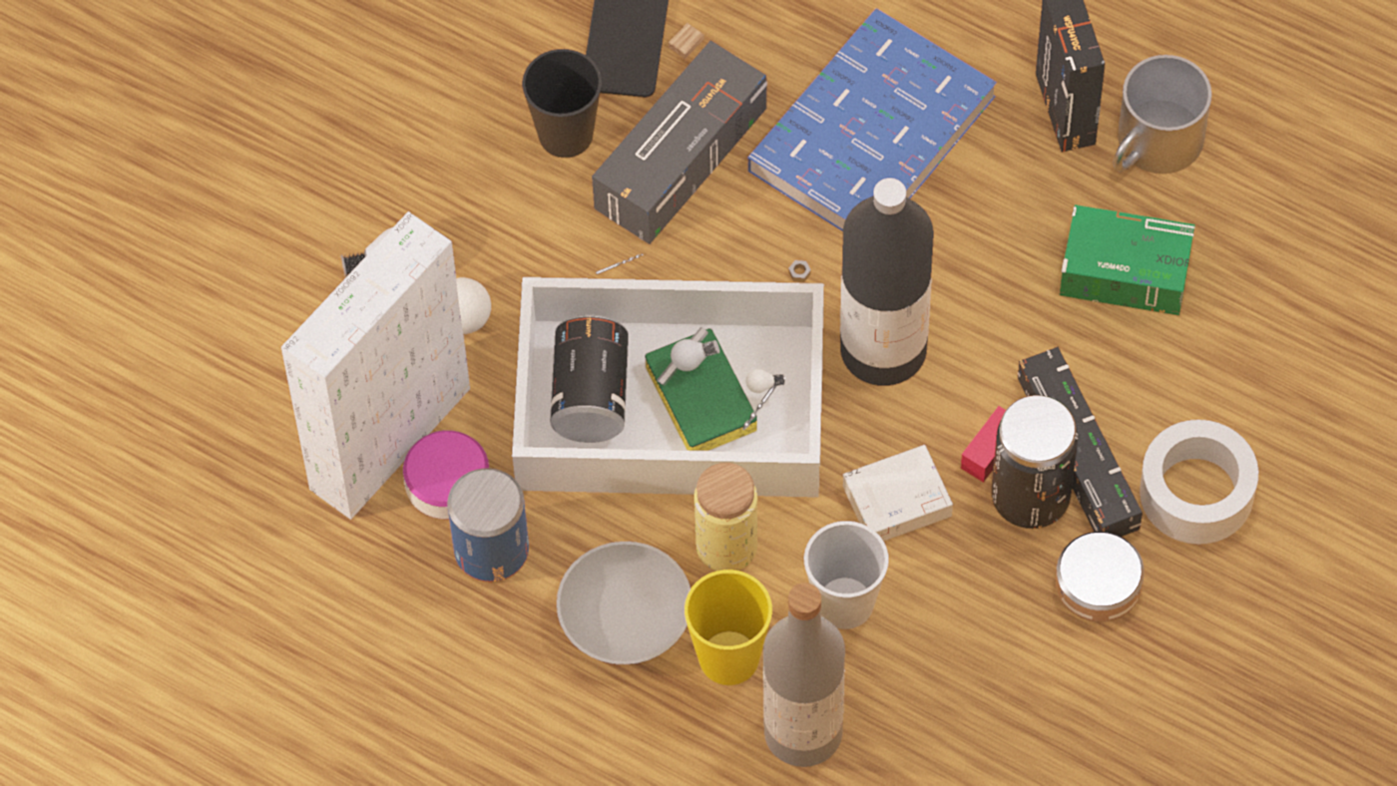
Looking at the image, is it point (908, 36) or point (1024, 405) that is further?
point (908, 36)

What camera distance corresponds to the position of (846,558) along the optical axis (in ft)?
14.945

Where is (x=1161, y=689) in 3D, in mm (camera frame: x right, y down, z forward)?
(448, 287, 4528)

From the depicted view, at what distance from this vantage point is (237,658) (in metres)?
4.559

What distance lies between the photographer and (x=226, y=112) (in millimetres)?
4850

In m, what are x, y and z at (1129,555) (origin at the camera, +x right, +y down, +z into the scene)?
(0.420, 0.158, 4.557)

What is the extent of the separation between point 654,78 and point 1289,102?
25.91 inches

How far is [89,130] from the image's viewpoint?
190.63 inches

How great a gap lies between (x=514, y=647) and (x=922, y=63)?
76.8 centimetres

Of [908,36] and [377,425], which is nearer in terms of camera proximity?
[377,425]

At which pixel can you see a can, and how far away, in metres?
(488,525), 4.500 metres

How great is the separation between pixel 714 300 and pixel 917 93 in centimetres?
33.1

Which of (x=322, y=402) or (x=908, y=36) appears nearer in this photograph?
(x=322, y=402)

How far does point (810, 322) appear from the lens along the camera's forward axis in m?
4.709

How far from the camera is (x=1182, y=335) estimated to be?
4.709 meters

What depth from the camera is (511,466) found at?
4.652 metres

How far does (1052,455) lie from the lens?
448.5 centimetres

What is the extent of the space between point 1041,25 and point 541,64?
511 mm

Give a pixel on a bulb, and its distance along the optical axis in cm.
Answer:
(762, 380), 462.8 cm
